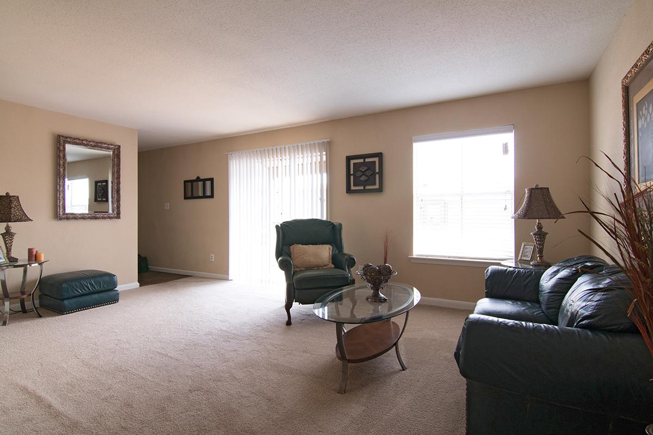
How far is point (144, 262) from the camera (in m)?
6.715
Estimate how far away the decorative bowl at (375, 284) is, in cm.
270.6
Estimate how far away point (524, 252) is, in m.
3.330
